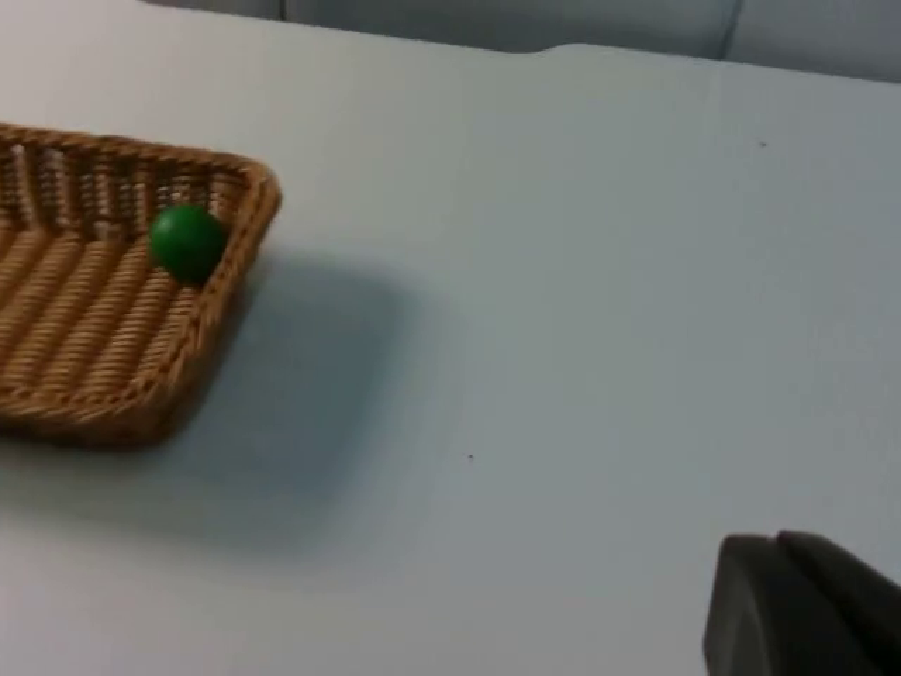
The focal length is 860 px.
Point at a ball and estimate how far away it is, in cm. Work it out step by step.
Position in the image: (186, 242)
Edges: (166, 269), (207, 212)
Size in the image = sqrt((207 - 166)^2 + (269 - 212)^2) = 70 px
Physical size: about 4.1 cm
Distance = focal length * physical size / size in the image = 860 * 4.1 / 70 = 50.4 cm
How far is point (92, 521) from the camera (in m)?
0.43
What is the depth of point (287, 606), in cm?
40.6
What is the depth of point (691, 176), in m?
0.63
